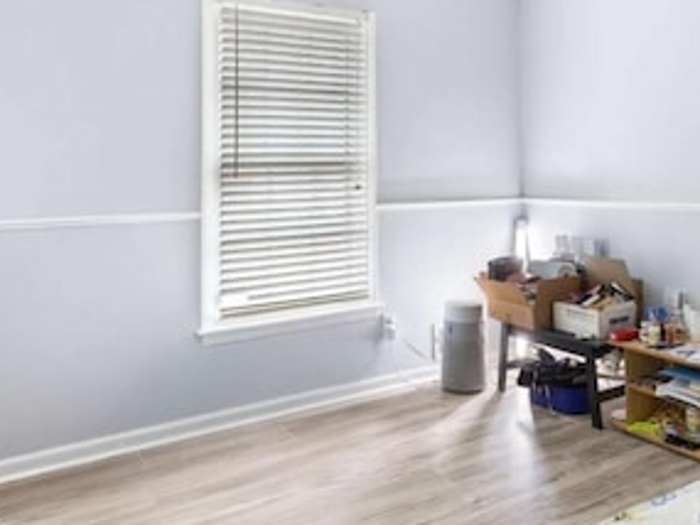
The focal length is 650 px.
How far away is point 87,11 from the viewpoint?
3.27 m

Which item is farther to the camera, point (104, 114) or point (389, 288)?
point (389, 288)

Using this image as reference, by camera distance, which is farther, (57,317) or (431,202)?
(431,202)

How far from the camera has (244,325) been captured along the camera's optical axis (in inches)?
146

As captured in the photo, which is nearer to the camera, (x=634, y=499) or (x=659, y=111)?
(x=634, y=499)

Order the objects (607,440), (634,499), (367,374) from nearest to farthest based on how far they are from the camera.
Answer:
(634,499), (607,440), (367,374)

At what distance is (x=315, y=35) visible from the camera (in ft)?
12.2

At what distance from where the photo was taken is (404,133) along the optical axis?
402cm

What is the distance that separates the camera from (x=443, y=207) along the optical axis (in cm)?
414

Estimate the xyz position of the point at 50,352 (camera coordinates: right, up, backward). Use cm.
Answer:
(-129, -37, -340)

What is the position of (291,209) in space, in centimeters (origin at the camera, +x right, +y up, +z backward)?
(-29, 31, -380)

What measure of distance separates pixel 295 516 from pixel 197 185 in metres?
1.68

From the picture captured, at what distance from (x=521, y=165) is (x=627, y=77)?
1.07 metres

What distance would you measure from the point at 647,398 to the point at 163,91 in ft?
9.40

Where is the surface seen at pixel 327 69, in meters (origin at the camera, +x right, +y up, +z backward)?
(-0.11, 1.12, -3.77)

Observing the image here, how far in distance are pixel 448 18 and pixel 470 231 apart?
1.40 m

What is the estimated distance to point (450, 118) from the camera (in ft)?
13.6

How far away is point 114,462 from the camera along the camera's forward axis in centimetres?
348

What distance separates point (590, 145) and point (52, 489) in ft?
10.5

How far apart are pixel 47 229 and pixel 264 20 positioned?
4.78 ft

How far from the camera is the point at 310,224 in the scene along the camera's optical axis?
386cm

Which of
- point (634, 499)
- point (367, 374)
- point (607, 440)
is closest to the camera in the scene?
point (634, 499)

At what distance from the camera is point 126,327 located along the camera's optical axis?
353 cm
